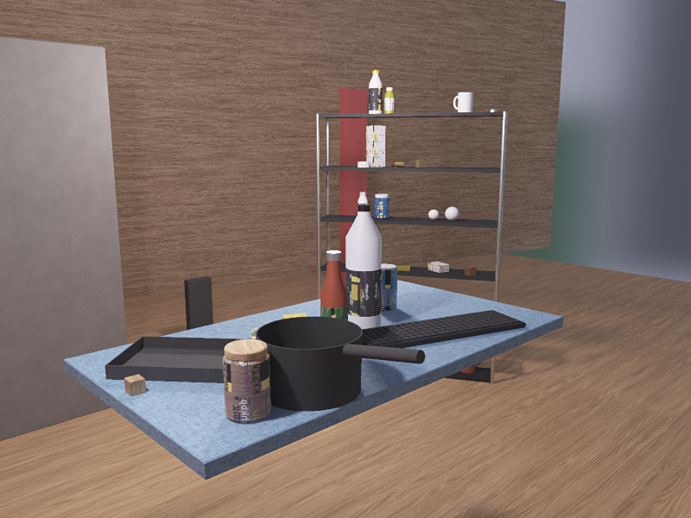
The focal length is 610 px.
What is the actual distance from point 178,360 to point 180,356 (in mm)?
26

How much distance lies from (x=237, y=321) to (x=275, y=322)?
1.359 feet

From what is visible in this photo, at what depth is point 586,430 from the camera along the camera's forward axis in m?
2.45

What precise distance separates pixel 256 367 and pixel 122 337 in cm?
185.4

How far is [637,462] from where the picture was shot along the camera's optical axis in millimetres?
2212

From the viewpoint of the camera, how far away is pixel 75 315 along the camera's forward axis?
8.208 feet

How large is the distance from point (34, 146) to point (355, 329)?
173.9 cm

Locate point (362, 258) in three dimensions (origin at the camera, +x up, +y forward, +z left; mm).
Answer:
(1, 1462, -41)

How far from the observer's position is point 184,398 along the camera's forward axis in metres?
1.12

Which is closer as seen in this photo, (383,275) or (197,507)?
(383,275)

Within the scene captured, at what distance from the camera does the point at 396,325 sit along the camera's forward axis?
1502mm

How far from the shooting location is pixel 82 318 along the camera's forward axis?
8.277ft

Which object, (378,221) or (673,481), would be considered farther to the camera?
(378,221)

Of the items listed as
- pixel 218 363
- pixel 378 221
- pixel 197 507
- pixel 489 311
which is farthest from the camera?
pixel 378 221

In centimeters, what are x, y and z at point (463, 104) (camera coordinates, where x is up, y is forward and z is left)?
(71.1, 278.4, -54.1)

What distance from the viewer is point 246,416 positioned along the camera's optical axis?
1.01 m

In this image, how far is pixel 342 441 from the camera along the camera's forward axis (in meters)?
2.37
